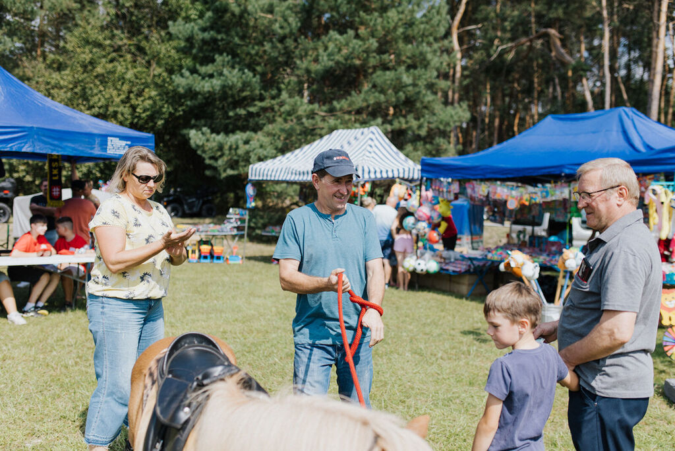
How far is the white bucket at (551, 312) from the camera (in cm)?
550.8
